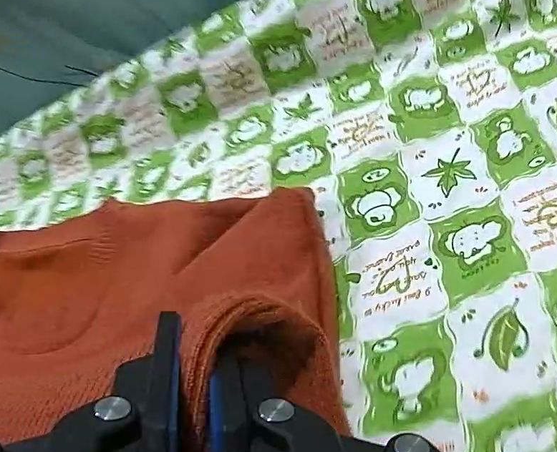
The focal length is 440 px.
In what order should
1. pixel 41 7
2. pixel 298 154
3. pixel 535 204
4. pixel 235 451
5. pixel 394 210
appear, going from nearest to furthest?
pixel 235 451 < pixel 535 204 < pixel 394 210 < pixel 298 154 < pixel 41 7

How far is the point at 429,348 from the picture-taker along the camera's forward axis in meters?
0.168

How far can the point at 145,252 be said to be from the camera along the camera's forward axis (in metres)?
0.257

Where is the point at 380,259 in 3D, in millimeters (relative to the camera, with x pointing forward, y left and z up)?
(204, -48, -16)

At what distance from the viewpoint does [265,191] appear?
0.257 meters

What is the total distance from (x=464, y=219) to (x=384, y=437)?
103 millimetres

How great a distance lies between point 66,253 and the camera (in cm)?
29.4

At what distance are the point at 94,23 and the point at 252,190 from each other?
20.3 cm

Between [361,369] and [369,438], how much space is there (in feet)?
0.100

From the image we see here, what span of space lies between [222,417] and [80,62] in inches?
13.84

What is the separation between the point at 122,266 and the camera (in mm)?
269

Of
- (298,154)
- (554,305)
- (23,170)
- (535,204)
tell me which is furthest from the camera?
(23,170)

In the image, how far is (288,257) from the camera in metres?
0.199

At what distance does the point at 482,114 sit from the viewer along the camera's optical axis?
0.223m

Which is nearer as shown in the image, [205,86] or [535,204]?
[535,204]

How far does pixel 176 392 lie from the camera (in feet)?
0.278

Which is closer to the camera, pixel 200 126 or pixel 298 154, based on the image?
pixel 298 154

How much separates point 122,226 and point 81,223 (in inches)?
2.08

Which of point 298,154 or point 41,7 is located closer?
point 298,154

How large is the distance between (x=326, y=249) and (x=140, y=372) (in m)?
0.127

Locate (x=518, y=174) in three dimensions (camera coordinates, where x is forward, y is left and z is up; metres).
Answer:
(0.196, -0.121, 0.024)

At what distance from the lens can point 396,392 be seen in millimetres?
163

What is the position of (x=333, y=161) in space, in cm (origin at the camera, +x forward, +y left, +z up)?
(24.7, -3.2, 3.6)
